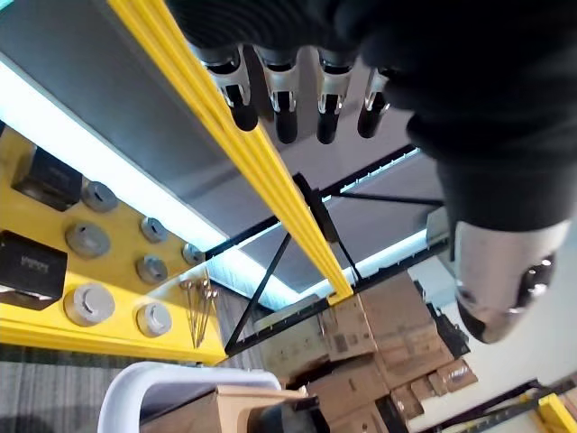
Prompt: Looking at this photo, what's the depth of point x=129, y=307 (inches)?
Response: The depth is 26.0 inches.

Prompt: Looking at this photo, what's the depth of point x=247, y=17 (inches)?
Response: The depth is 2.4 inches.

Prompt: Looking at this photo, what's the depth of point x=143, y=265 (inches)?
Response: The depth is 29.6 inches.

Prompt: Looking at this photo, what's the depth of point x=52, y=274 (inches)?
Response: The depth is 20.3 inches.

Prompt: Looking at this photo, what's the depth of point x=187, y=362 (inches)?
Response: The depth is 30.9 inches.

